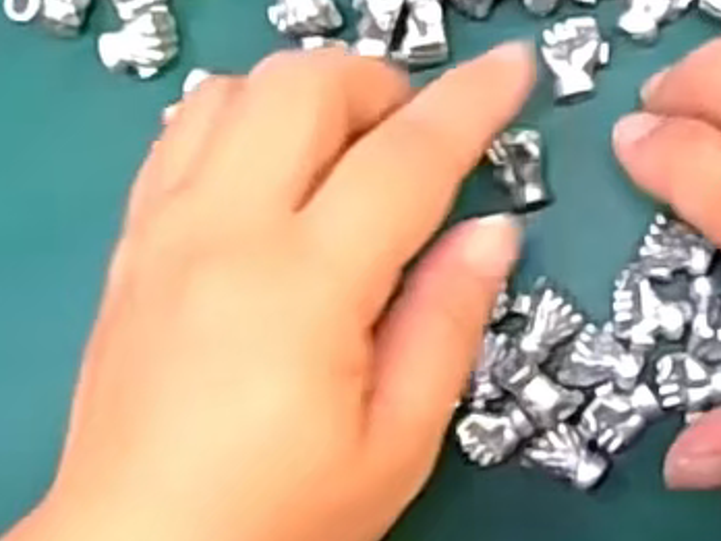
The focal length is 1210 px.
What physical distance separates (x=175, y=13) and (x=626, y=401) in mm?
145

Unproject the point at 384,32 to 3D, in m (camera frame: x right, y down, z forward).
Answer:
(0.006, -0.055, 0.282)

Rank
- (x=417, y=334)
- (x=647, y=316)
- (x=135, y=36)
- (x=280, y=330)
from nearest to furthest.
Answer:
(x=280, y=330) < (x=417, y=334) < (x=647, y=316) < (x=135, y=36)

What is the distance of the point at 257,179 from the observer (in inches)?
9.21

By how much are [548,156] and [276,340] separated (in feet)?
0.312

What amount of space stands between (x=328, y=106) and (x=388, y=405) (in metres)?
0.060

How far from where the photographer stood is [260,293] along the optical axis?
8.72 inches

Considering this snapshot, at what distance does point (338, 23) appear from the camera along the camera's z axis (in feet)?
0.958

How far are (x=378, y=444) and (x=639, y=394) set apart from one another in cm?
6.8

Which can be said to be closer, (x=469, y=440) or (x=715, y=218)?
(x=715, y=218)

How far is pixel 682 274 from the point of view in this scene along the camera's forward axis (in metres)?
0.268

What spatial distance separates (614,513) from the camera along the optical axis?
27.6 centimetres

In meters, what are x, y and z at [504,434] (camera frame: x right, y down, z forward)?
(0.033, 0.038, 0.274)

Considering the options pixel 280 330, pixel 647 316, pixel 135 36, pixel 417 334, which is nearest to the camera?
pixel 280 330

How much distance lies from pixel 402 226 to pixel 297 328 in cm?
3.1

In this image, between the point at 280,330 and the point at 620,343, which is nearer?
the point at 280,330

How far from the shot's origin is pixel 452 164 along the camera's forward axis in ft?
0.788

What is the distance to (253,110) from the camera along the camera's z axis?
24.3 cm

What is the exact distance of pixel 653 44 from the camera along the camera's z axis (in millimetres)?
276

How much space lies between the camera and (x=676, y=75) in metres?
0.253

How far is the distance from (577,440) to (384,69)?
0.304 feet

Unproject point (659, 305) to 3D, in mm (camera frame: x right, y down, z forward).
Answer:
(67, 8, 267)

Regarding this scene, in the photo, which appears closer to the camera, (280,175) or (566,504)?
(280,175)
